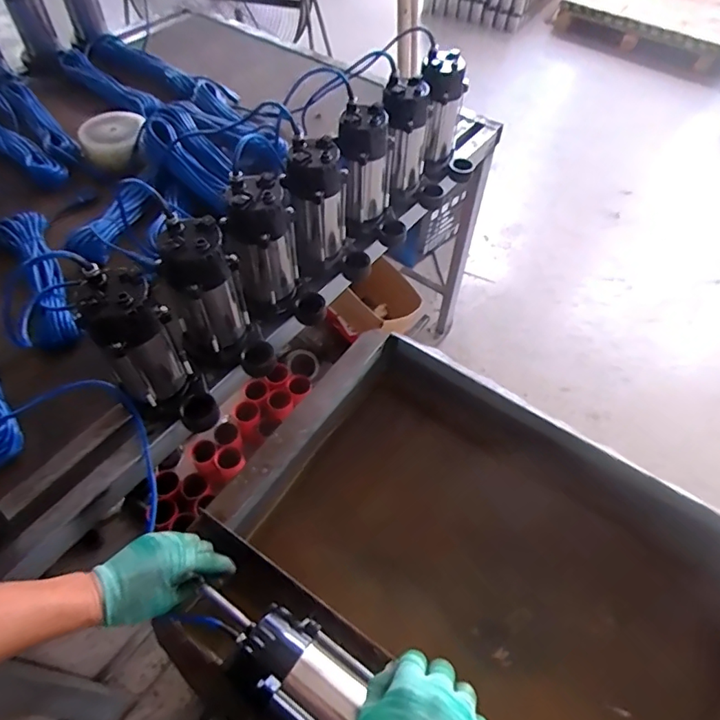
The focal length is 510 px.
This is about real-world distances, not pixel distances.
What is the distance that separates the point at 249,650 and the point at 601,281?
198.1 centimetres

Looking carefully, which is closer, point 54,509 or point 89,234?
point 54,509

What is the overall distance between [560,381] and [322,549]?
1.244 meters

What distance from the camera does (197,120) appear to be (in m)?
1.134

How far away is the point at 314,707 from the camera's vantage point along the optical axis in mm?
509

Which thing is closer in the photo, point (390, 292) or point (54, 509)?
point (54, 509)

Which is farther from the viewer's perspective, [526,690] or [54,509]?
[526,690]

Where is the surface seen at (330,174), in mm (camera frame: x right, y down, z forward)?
(-48, -298, 816)

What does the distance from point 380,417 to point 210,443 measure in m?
0.679

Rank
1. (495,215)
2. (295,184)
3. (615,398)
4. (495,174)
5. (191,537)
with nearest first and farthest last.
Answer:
(191,537) → (295,184) → (615,398) → (495,215) → (495,174)

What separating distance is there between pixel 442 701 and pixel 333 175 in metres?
0.715

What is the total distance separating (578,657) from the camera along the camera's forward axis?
0.837 metres

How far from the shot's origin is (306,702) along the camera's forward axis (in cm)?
51.1

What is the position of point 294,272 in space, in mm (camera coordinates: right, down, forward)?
(-114, -152, 885)

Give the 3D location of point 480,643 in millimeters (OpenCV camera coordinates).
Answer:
(191, 450, 805)

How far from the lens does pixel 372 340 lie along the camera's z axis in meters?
0.889

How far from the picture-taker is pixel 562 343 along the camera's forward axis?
6.360 ft

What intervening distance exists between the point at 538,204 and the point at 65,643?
229.0 cm

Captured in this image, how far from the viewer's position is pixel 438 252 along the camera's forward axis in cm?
207.8

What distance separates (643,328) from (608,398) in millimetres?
350

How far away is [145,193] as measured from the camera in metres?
0.996

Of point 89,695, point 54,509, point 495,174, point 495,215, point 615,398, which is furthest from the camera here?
point 495,174

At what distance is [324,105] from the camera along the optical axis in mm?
1266
